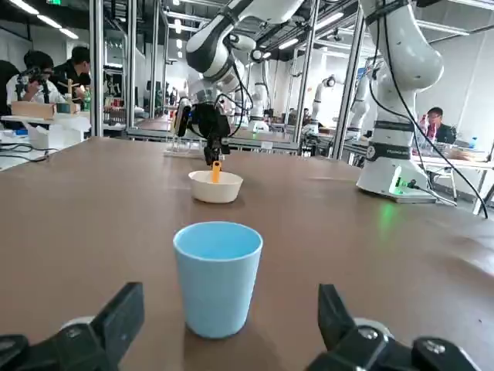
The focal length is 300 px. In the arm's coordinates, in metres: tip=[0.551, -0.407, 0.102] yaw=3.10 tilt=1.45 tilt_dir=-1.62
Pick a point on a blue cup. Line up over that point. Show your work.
Blue cup: at (219, 280)
Where the gripper would land: below the picture
Offset right in the picture ≈ -0.012 m
Offset up in the picture ≈ 0.074 m
Picture right, in the arm's axes = (cos(yaw), sin(yaw)) = (cos(3.10), sin(3.10)) = (-0.999, 0.042)
Picture up, in the arm's axes = (-sin(yaw), cos(yaw)) = (-0.042, -0.999)
Move = offset right × picture right + offset up × picture up = -0.012 × (-0.999, 0.042) + 0.074 × (-0.042, -0.999) = (0.009, -0.074) m
Goal = tip + move = (0.551, -0.407) + (0.009, -0.074) = (0.560, -0.481) m
Length of the move = √(0.009² + (-0.074)²) = 0.075 m
Lined up before the move (within 0.02 m)? 0.075 ≥ 0.02, so no
